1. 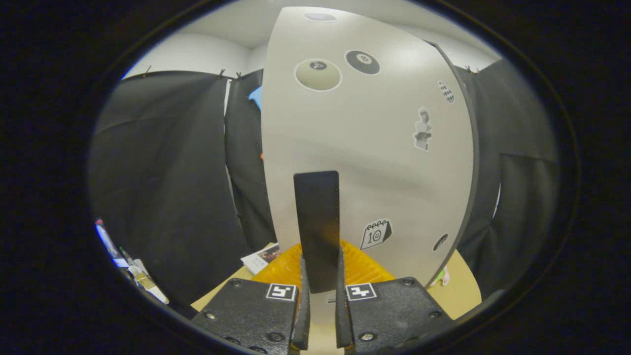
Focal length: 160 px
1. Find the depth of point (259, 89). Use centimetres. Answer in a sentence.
Point (259, 89) has a depth from the camera of 85.0 cm.
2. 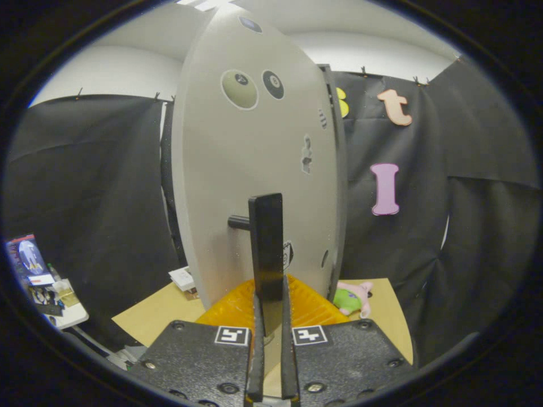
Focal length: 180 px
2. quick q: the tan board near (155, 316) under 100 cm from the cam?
Yes
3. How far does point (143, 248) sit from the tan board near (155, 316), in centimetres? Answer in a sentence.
The distance from the tan board near (155, 316) to point (143, 248) is 59.9 cm.
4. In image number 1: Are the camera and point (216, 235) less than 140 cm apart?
Yes
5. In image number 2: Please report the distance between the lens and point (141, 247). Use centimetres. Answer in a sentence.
The range from the camera to point (141, 247) is 92.5 cm.
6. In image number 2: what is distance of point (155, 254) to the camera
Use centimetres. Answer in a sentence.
Along the camera's viewing axis, point (155, 254) is 99.8 cm out.
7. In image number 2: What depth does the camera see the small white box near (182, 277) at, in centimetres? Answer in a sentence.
The estimated depth of the small white box near (182, 277) from the camera is 70.8 cm.
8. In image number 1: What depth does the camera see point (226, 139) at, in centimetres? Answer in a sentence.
In camera coordinates, point (226, 139) has a depth of 88.7 cm.
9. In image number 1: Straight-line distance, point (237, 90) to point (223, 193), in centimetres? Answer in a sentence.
Point (237, 90) and point (223, 193) are 84.4 cm apart.
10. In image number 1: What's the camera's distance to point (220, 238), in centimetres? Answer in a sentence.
The photo places point (220, 238) at a depth of 79.8 cm.
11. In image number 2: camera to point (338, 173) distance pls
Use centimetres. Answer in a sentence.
The distance between the lens and point (338, 173) is 39.6 cm.
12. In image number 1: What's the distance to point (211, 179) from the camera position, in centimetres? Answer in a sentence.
The range from the camera to point (211, 179) is 79.7 cm.
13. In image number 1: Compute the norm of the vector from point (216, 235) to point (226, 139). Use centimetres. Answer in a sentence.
Measured point to point, point (216, 235) and point (226, 139) are 72.2 cm apart.
